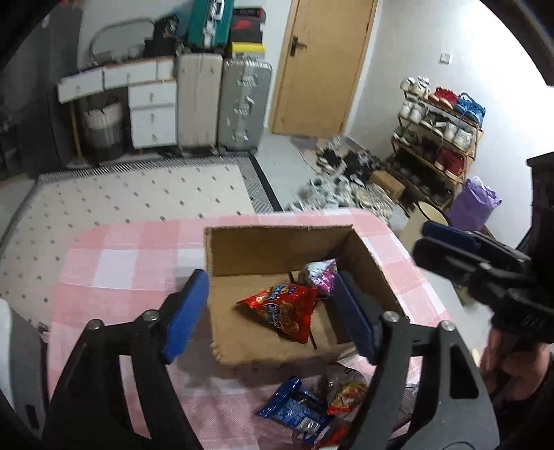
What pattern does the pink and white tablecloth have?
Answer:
Checked
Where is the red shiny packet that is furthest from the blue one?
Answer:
Inside the cardboard box
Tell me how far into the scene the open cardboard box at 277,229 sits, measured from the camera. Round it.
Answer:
Approx. 23 cm
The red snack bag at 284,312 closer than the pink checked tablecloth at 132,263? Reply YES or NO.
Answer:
YES
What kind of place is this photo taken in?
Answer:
A room indoors
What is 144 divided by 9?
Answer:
It is 16
